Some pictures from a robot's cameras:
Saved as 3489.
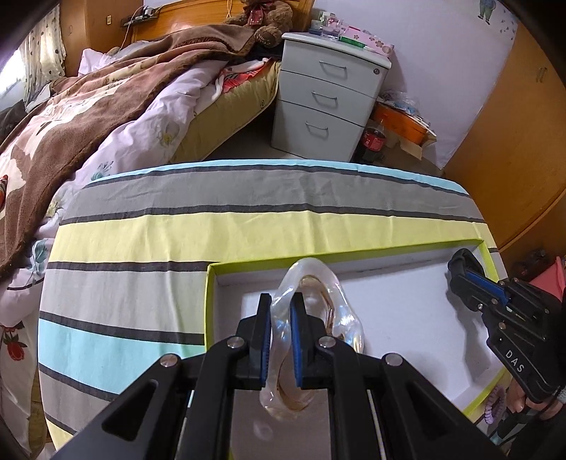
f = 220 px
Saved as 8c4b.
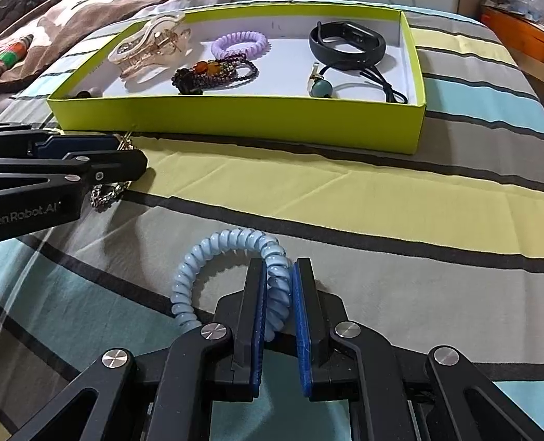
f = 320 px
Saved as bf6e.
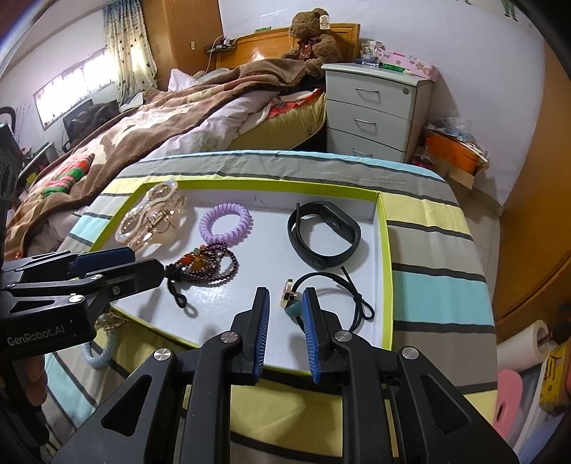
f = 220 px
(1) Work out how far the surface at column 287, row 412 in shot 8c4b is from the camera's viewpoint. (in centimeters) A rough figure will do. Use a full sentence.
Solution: The camera sees the surface at column 287, row 412 in shot 8c4b at a depth of 10 centimeters.
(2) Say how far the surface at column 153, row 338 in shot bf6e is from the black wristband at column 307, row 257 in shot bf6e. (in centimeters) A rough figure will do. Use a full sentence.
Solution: Between the surface at column 153, row 338 in shot bf6e and the black wristband at column 307, row 257 in shot bf6e, the distance is 14 centimeters.
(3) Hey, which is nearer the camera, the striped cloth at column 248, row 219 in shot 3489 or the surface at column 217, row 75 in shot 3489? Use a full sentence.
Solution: Between the surface at column 217, row 75 in shot 3489 and the striped cloth at column 248, row 219 in shot 3489, the nearer to the camera turns out to be the striped cloth at column 248, row 219 in shot 3489.
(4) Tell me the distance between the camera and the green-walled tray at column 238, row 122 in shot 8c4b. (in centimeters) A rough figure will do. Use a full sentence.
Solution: The depth of the green-walled tray at column 238, row 122 in shot 8c4b is 17 centimeters.
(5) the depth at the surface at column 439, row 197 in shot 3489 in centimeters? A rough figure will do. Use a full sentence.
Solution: The depth of the surface at column 439, row 197 in shot 3489 is 23 centimeters.
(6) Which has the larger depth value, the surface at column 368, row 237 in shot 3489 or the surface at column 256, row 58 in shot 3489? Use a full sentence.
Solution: Of the two, the surface at column 368, row 237 in shot 3489 and the surface at column 256, row 58 in shot 3489, the farther is the surface at column 256, row 58 in shot 3489.
